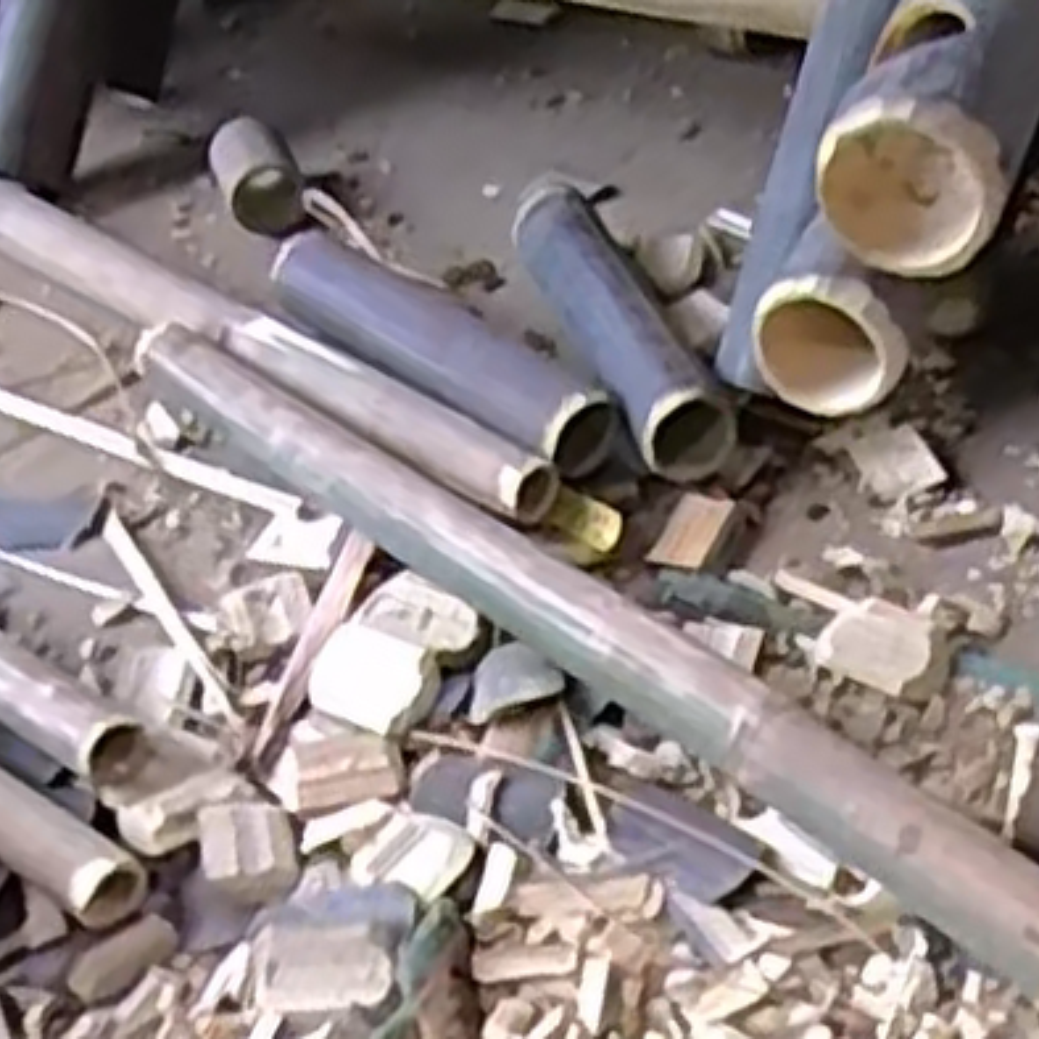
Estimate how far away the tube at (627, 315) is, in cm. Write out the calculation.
Edge pixels: (532, 184), (715, 473)
Physical size ≈ 20.5 cm
Apparent size = sqrt((715 - 532)^2 + (473 - 184)^2) = 342 px
Focal length ≈ 1680 px
Depth = focal length * physical size / apparent size = 1680 * 20.5 / 342 = 100.7 cm
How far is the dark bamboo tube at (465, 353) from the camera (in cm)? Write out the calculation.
Edge pixels: (278, 253), (612, 447)
Physical size ≈ 22.8 cm
Apparent size = sqrt((612 - 278)^2 + (447 - 253)^2) = 386 px
Depth = focal length * physical size / apparent size = 1680 * 22.8 / 386 = 99.2 cm
